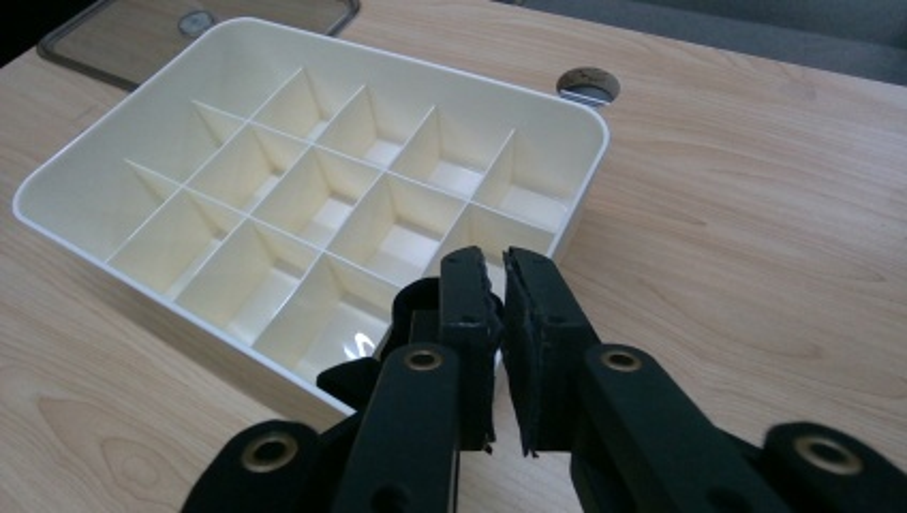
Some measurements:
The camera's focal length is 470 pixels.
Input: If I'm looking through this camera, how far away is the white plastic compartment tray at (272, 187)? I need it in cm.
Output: 28.9
